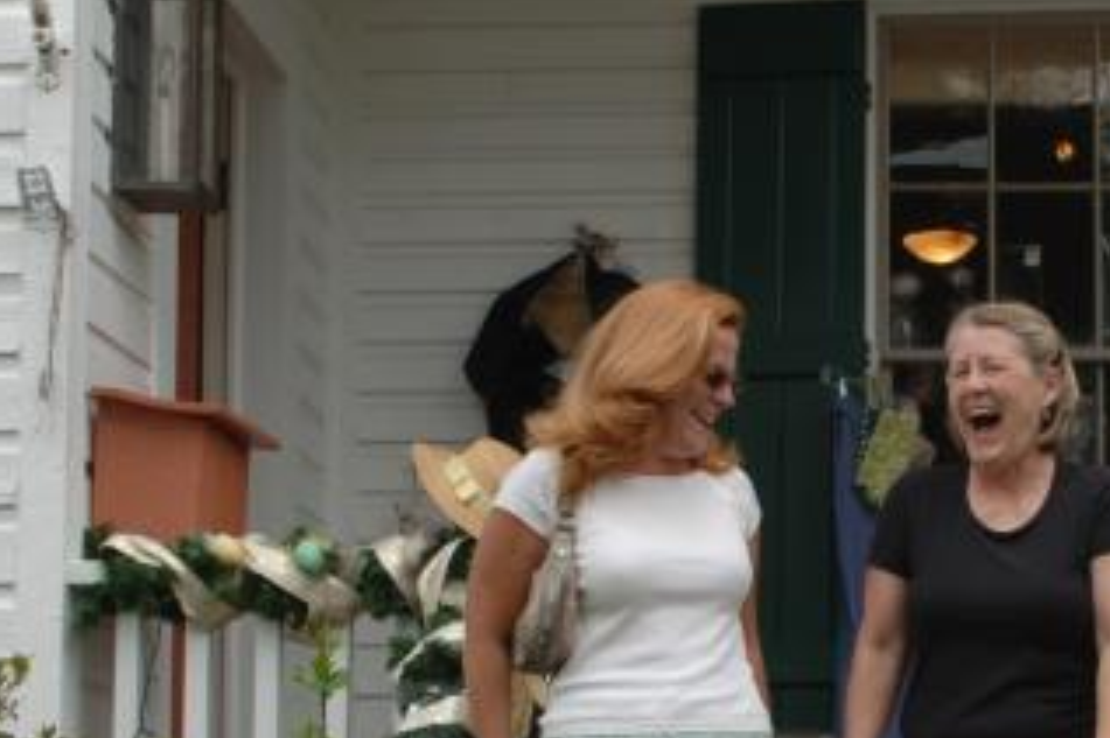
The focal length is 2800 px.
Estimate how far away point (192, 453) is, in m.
5.383
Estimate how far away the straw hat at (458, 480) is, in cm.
506.2
